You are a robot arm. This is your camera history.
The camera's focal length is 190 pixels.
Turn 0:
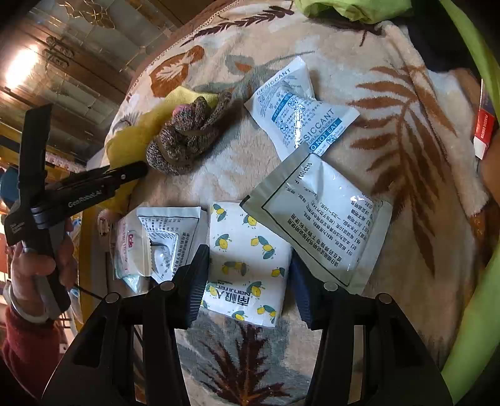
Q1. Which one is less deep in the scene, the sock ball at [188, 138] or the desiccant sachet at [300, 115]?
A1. The desiccant sachet is closer to the camera.

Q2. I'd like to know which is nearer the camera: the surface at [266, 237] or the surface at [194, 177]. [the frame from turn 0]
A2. The surface at [266, 237] is closer to the camera.

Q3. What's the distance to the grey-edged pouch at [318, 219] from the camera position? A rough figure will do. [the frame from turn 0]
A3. I'd estimate 103 millimetres.

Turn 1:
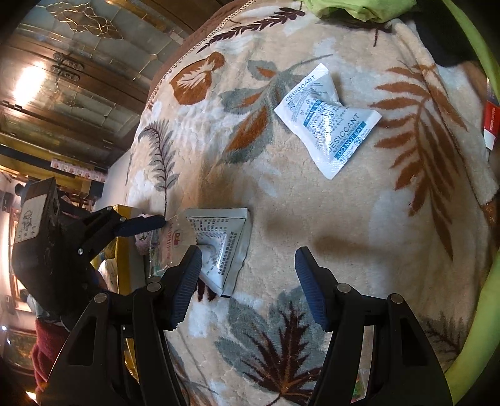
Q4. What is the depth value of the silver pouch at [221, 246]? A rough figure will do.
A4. It's about 156 millimetres away.

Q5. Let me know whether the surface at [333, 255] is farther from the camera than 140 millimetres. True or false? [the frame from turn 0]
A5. false

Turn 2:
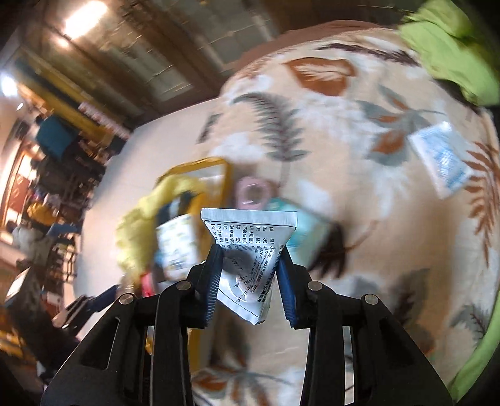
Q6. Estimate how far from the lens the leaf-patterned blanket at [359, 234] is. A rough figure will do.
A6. Roughly 173 millimetres from the viewpoint.

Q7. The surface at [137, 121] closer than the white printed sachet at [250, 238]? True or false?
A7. false

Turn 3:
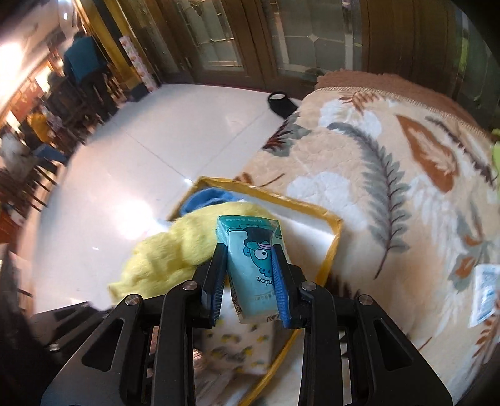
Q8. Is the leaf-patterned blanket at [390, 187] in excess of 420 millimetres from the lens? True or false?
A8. false

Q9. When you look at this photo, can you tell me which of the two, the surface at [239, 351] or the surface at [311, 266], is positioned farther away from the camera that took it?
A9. It's the surface at [311, 266].

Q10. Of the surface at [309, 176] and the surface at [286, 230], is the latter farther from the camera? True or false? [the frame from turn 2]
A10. false

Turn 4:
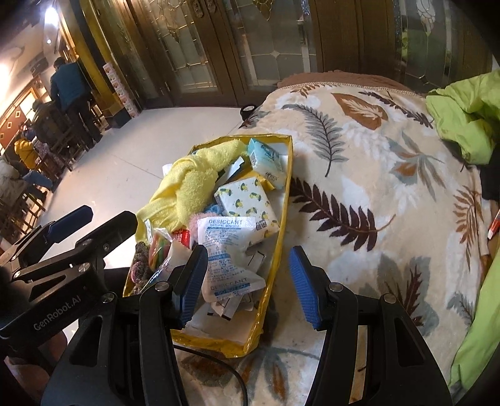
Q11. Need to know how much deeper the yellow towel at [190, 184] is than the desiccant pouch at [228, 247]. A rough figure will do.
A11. The gap is 28 millimetres.

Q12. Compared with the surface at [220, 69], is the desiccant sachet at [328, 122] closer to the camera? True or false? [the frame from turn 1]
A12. true

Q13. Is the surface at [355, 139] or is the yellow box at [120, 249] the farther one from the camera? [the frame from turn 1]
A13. The yellow box at [120, 249].

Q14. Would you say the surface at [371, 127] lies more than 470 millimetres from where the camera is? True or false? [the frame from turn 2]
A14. false

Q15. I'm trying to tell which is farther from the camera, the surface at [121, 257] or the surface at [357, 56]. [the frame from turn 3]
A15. The surface at [121, 257] is further.

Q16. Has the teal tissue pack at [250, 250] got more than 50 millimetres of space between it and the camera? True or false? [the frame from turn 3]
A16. true

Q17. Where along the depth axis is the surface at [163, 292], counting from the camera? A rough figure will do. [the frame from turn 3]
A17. 121 millimetres, roughly.

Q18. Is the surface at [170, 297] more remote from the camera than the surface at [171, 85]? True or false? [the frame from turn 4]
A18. false

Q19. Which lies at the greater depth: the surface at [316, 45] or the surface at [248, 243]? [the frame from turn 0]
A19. That would be the surface at [316, 45].

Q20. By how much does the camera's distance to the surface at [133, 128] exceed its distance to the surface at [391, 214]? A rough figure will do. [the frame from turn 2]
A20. Around 1945 millimetres deeper.

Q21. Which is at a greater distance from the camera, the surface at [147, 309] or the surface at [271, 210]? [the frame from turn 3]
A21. The surface at [271, 210] is farther.

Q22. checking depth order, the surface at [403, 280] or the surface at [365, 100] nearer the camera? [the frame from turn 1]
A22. Pretty sure it's the surface at [403, 280].

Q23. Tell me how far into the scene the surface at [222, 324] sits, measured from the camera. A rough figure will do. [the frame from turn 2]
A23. Its depth is about 212 millimetres.

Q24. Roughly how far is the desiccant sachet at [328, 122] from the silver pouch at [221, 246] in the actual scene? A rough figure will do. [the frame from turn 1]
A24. The distance is about 127 millimetres.

